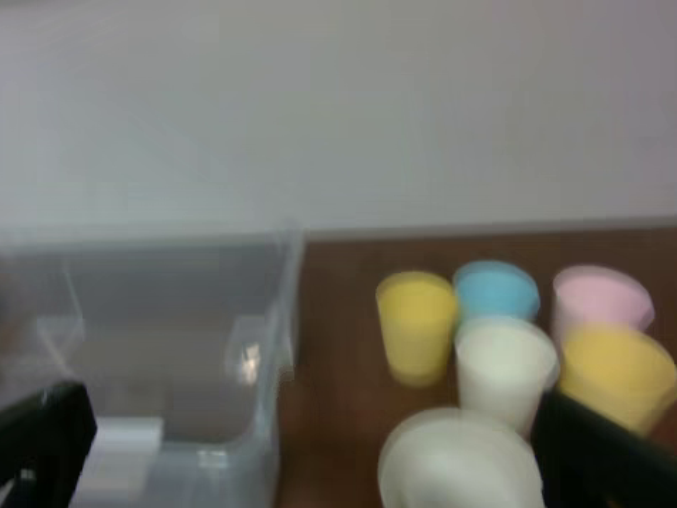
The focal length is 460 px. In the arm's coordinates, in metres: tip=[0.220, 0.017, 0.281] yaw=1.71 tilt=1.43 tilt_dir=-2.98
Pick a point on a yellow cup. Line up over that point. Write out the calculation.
Yellow cup: pixel (416, 296)
Going straight down, the gripper lands: below the image
Offset right in the image ≈ 0.075 m
Offset up in the image ≈ 0.308 m
Image right, in the arm's axes = (cos(yaw), sin(yaw)) = (cos(1.71), sin(1.71)) = (-0.139, 0.990)
Image up, in the arm's axes = (-sin(yaw), cos(yaw)) = (-0.990, -0.139)
Move = offset right × image right + offset up × image up = 0.075 × (-0.139, 0.990) + 0.308 × (-0.990, -0.139) = (-0.315, 0.031) m
New position = tip + move = (0.220, 0.017) + (-0.315, 0.031) = (-0.095, 0.048) m
Length of the move = √((-0.315)² + 0.031²) = 0.317 m
Lined up before the move (within 0.02 m)? 0.317 ≥ 0.02, so no
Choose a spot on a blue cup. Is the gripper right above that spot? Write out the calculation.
Blue cup: pixel (495, 286)
Going straight down, the gripper lands: below the image
Offset right in the image ≈ 0.155 m
Offset up in the image ≈ 0.309 m
Image right, in the arm's axes = (cos(yaw), sin(yaw)) = (cos(1.71), sin(1.71)) = (-0.139, 0.990)
Image up, in the arm's axes = (-sin(yaw), cos(yaw)) = (-0.990, -0.139)
Move = offset right × image right + offset up × image up = 0.155 × (-0.139, 0.990) + 0.309 × (-0.990, -0.139) = (-0.327, 0.110) m
New position = tip + move = (0.220, 0.017) + (-0.327, 0.110) = (-0.107, 0.127) m
Length of the move = √((-0.327)² + 0.110²) = 0.345 m
Lined up (within 0.02 m)? 0.345 ≥ 0.02, so no
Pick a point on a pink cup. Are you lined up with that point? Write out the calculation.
Pink cup: pixel (602, 298)
Going straight down, the gripper lands: below the image
Offset right in the image ≈ 0.242 m
Offset up in the image ≈ 0.277 m
Image right, in the arm's axes = (cos(yaw), sin(yaw)) = (cos(1.71), sin(1.71)) = (-0.139, 0.990)
Image up, in the arm's axes = (-sin(yaw), cos(yaw)) = (-0.990, -0.139)
Move = offset right × image right + offset up × image up = 0.242 × (-0.139, 0.990) + 0.277 × (-0.990, -0.139) = (-0.308, 0.201) m
New position = tip + move = (0.220, 0.017) + (-0.308, 0.201) = (-0.088, 0.218) m
Length of the move = √((-0.308)² + 0.201²) = 0.368 m
Lined up (within 0.02 m)? 0.368 ≥ 0.02, so no
